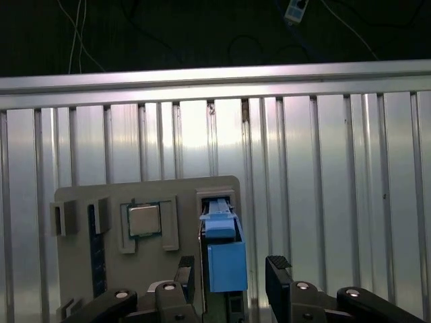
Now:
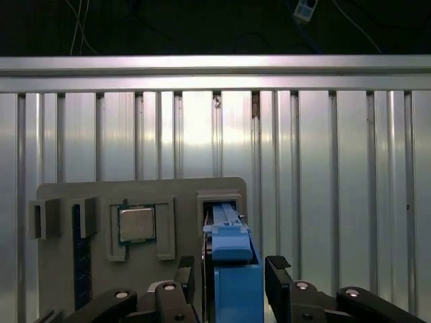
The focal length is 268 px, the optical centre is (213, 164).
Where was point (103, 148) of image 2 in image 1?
[111, 154]
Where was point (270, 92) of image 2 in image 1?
[258, 99]
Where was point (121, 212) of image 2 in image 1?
[130, 210]
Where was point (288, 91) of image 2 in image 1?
[274, 98]
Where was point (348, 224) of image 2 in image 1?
[331, 213]
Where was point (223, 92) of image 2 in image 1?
[216, 100]
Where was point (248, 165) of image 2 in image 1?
[241, 165]
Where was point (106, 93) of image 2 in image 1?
[112, 105]
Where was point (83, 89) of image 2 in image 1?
[91, 102]
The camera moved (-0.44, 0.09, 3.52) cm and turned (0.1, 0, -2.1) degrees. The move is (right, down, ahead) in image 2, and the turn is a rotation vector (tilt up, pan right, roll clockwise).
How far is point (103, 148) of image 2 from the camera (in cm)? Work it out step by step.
Same point in image 1: (111, 154)
Lens distortion: small
With the camera's turn undone = (111, 154) rotated by (-0.1, 0, 2.1) degrees = (111, 151)
Shift in x = 111 − 103 = 8 px, too small to triangulate
Estimated depth ≈ 27.4 cm
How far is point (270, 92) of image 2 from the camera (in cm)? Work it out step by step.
Same point in image 1: (258, 99)
Lens distortion: small
With the camera's turn undone = (258, 99) rotated by (-0.1, 0, 2.1) degrees = (260, 101)
Shift in x = 260 − 270 = -10 px
Pixels from centre = 260 − 213 = 47 px
Depth = (focal length × move right − pixels from centre × move ahead) / shift = (268 × (-0.44) − 47 × 3.52) / (-10) = (-117.92 − 165.44) / (-10) = -283.36 / (-10) = 28.3 cm
